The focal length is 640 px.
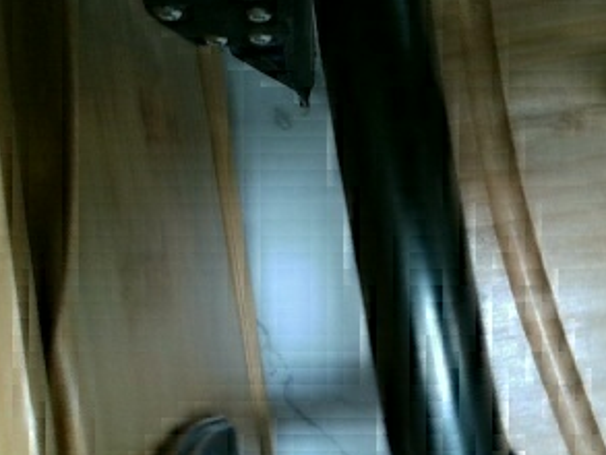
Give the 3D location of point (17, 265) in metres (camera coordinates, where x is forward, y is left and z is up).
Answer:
(0.079, 0.034, -0.005)

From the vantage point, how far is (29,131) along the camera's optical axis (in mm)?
87

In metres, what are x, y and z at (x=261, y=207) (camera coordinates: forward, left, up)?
(0.199, 0.013, 0.006)

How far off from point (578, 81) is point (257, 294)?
113 mm

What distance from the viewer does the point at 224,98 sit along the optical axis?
19.6 centimetres

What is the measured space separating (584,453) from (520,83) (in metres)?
0.106

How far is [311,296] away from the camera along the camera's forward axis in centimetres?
19.6

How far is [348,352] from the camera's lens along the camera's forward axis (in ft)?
0.636

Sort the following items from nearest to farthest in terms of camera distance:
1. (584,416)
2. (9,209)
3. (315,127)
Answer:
1. (9,209)
2. (584,416)
3. (315,127)

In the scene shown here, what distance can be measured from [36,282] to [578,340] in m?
0.147

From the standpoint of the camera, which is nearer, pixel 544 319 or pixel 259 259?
pixel 544 319

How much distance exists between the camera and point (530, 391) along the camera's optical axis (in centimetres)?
17.7

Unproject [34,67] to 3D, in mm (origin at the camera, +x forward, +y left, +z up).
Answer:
(90, 37, 22)

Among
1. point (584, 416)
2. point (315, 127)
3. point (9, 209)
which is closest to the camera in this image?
point (9, 209)

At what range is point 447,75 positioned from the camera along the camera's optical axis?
183mm

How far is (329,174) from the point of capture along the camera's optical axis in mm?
197

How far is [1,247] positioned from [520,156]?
14.3cm

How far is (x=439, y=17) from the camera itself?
18.4cm

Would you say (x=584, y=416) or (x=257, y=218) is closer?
(x=584, y=416)

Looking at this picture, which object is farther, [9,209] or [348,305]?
[348,305]

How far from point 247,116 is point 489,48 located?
0.075 meters

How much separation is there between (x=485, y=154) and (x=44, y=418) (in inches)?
5.47

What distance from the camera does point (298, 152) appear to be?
0.198 m
